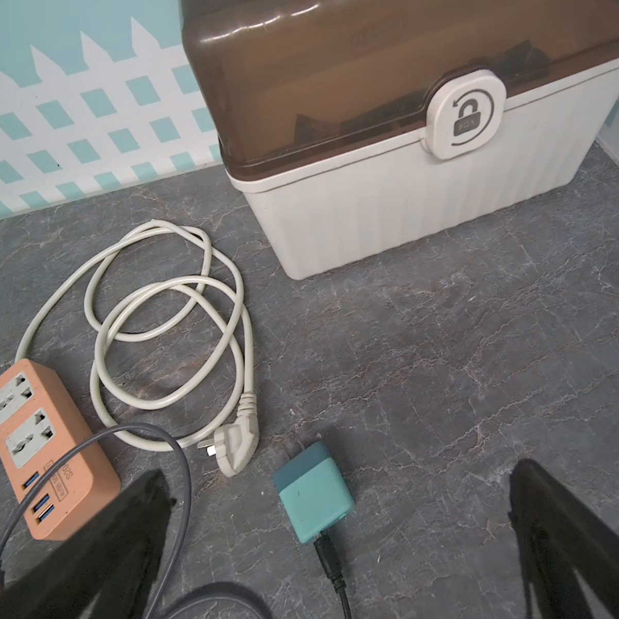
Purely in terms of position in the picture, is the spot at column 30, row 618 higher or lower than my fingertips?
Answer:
Lower
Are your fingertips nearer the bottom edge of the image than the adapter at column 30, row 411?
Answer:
Yes
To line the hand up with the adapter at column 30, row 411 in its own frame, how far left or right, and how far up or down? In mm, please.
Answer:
Left 264mm and down 126mm
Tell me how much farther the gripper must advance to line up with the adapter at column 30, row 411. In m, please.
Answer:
Approx. 0.162m
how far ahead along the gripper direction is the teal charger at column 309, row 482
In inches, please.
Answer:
Approx. 3.9in
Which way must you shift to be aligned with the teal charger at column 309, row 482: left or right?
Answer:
Left
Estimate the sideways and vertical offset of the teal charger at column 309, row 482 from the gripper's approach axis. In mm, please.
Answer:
Left 18mm and down 123mm
